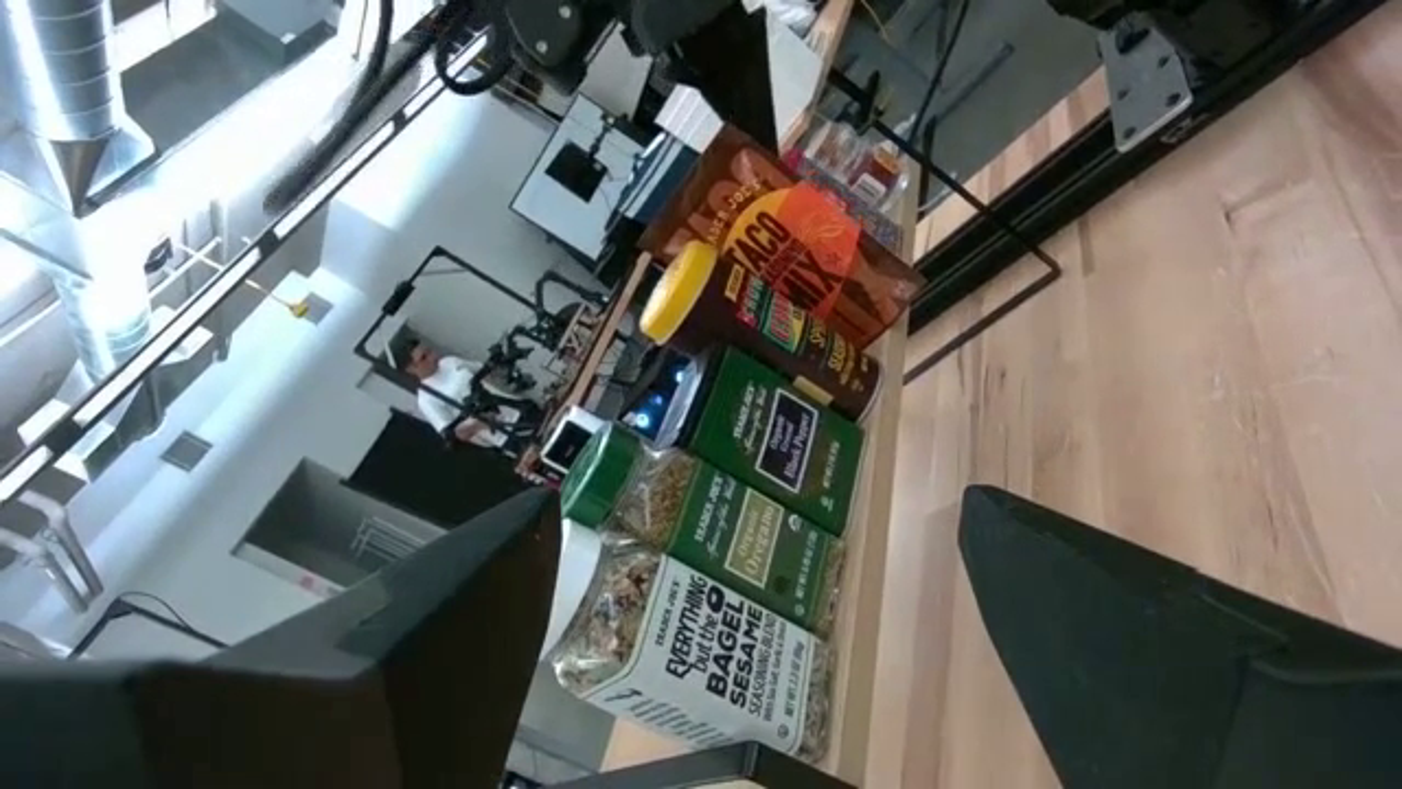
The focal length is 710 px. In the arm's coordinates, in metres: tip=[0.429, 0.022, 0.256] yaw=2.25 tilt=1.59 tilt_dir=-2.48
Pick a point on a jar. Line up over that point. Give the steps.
Jar: pixel (645, 492)
Going straight down, the gripper lands: below the picture
Gap right in the picture ~ -0.065 m
Gap up in the picture ~ 0.127 m
Picture right, in the arm's axes = (cos(yaw), sin(yaw)) = (cos(2.25), sin(2.25)) = (-0.628, 0.778)
Picture up, in the arm's axes = (-sin(yaw), cos(yaw)) = (-0.778, -0.628)
Move = gap right * picture right + gap up * picture up = -0.065 * (-0.628, 0.778) + 0.127 * (-0.778, -0.628) = (-0.058, -0.130) m
Goal = tip + move = (0.429, 0.022) + (-0.058, -0.130) = (0.371, -0.108) m
Length of the move = sqrt((-0.058)**2 + (-0.130)**2) = 0.142 m
Lined up before moving (within 0.02 m)? 0.142 >= 0.02, so no
